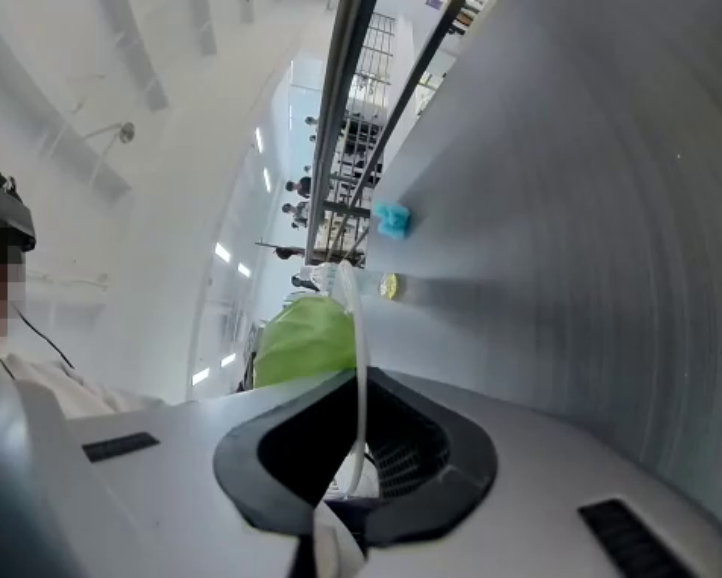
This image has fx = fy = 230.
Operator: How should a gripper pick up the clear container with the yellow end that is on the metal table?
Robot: Gently, around its sides
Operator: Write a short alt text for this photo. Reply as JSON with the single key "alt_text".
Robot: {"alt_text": "Sideways wide-angle view from a gripper over a grey metal table, with people and bright ceiling lights in the background"}
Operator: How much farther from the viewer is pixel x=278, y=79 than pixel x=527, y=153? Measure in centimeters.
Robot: 247 centimeters
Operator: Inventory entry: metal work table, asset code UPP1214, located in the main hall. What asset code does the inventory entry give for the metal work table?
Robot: The asset code for the metal work table is UPP1214.
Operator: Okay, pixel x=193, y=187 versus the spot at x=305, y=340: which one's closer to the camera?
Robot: the spot at x=305, y=340
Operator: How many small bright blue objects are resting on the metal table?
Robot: There is one small bright blue object on the table.
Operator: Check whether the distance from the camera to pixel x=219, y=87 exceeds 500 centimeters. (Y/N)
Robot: N
